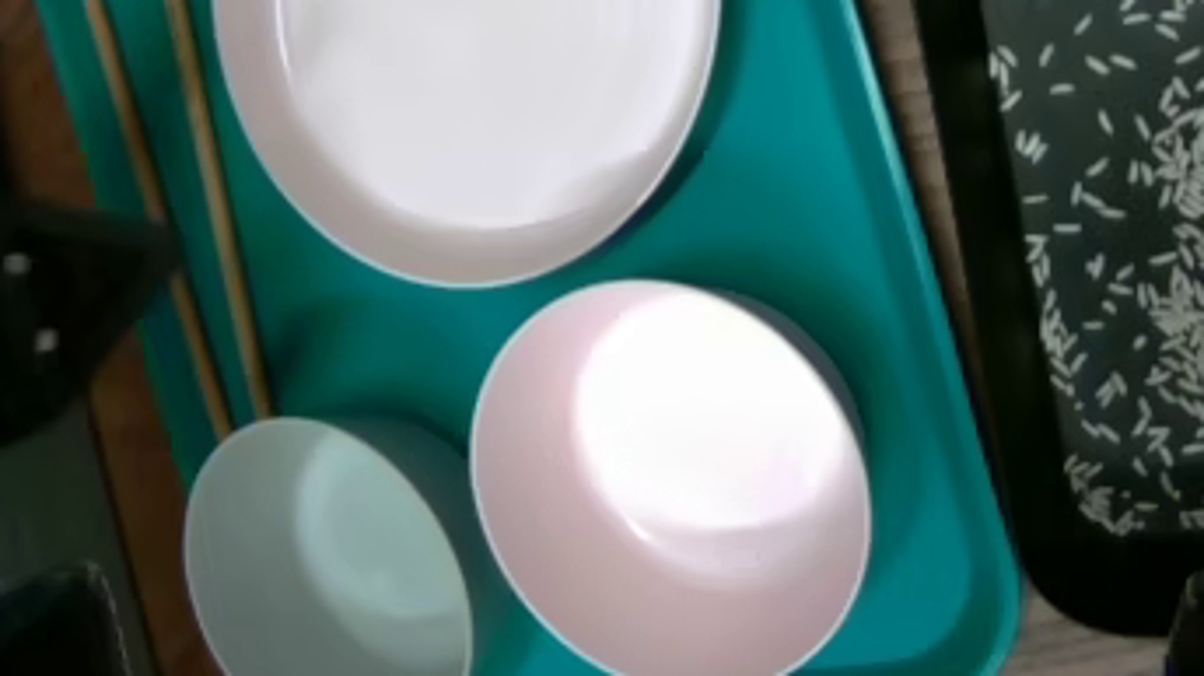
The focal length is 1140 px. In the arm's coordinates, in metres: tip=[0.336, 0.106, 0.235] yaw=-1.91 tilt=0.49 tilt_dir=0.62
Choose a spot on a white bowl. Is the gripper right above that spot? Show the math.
White bowl: pixel (666, 467)
Where the gripper would land: (990, 225)
Offset right in the picture ≈ -0.093 m
Offset up in the picture ≈ -0.083 m
Picture right, in the arm's axes = (cos(yaw), sin(yaw)) = (cos(-1.91), sin(-1.91)) = (-0.333, -0.943)
Picture up, in the arm's axes = (-sin(yaw), cos(yaw)) = (0.943, -0.333)
Move = offset right * picture right + offset up * picture up = -0.093 * (-0.333, -0.943) + (-0.083) * (0.943, -0.333) = (-0.047, 0.115) m
Goal = tip + move = (0.336, 0.106) + (-0.047, 0.115) = (0.289, 0.221) m
Distance to move = sqrt((-0.047)^2 + 0.115^2) = 0.124 m
Lined up (within 0.02 m)? 0.124 >= 0.02, so no
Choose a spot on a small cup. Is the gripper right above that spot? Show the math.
Small cup: pixel (334, 516)
Where the gripper would land: (990, 225)
Offset right in the picture ≈ -0.230 m
Offset up in the picture ≈ -0.127 m
Picture right, in the arm's axes = (cos(yaw), sin(yaw)) = (cos(-1.91), sin(-1.91)) = (-0.333, -0.943)
Picture up, in the arm's axes = (-sin(yaw), cos(yaw)) = (0.943, -0.333)
Move = offset right * picture right + offset up * picture up = -0.230 * (-0.333, -0.943) + (-0.127) * (0.943, -0.333) = (-0.043, 0.259) m
Goal = tip + move = (0.336, 0.106) + (-0.043, 0.259) = (0.293, 0.365) m
Distance to move = sqrt((-0.043)^2 + 0.259^2) = 0.263 m
Lined up (within 0.02 m)? 0.263 >= 0.02, so no
